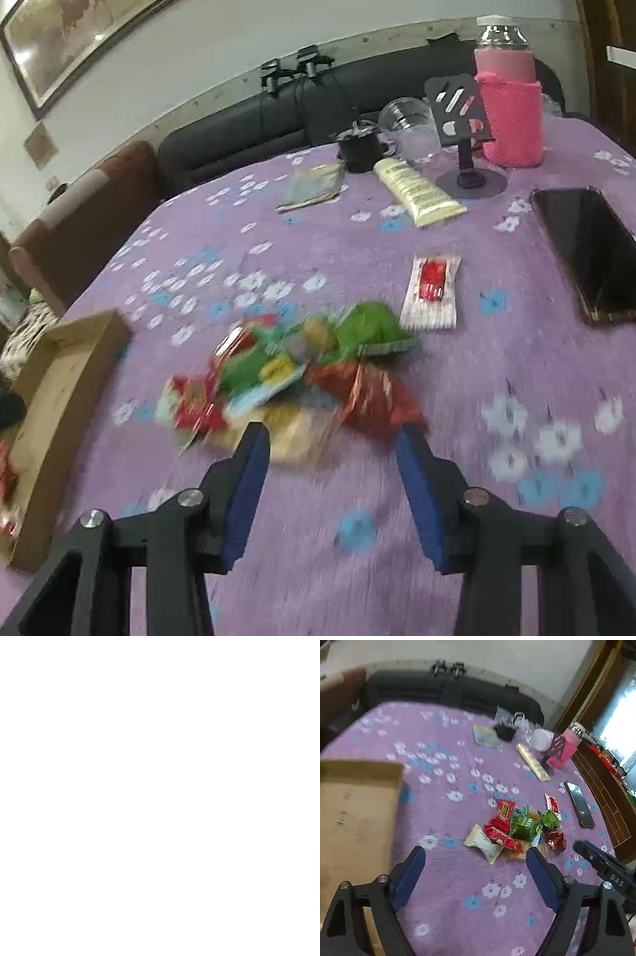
distance from camera to the phone stand at <466, 146>: 0.314 m.
the black cup at <360, 146> observed depth: 0.414 m.
z offset the cream tube at <416, 191> from the black phone at <599, 253>: 0.128 m.
3D distance between the phone stand at <466, 146> and the spot at <135, 414>: 0.416 m.
distance from camera to the flat packet at <312, 185>: 0.442 m.
the pink-sleeved bottle at <511, 112> distance from lens: 0.272 m.
range to the spot at <135, 414>: 0.261 m.
